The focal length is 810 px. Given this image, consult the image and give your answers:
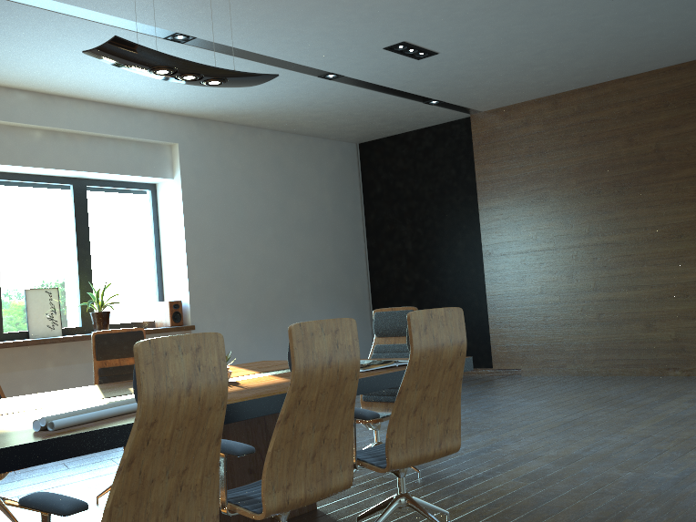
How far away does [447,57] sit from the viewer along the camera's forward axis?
872 cm

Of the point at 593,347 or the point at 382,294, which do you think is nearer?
the point at 593,347

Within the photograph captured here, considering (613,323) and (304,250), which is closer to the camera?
(613,323)

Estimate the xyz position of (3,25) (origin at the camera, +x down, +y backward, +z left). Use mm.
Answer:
(-1967, -6616, 2884)

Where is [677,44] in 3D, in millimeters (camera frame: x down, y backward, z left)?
(-2366, -9021, -3586)

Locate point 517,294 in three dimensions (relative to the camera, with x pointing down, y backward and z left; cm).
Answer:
(46, -1118, -232)

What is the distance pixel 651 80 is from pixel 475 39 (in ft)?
10.0

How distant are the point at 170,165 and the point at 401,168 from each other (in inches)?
152

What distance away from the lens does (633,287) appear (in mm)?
10213

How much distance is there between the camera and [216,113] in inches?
402

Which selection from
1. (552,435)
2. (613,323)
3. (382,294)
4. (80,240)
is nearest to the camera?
(552,435)

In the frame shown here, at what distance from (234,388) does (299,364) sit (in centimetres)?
108

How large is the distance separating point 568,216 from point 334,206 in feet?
11.5

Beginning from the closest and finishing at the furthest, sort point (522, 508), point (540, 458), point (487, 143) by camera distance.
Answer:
point (522, 508) < point (540, 458) < point (487, 143)

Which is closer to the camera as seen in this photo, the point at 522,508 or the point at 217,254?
the point at 522,508

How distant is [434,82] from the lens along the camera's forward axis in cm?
968

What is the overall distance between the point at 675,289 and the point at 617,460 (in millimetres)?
5031

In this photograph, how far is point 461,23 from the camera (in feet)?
25.1

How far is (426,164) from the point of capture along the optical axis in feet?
40.0

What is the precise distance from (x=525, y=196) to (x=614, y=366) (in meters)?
2.52

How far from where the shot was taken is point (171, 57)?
4250 mm

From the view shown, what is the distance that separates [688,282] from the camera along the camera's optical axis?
9.82m

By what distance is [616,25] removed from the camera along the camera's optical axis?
8.15 meters
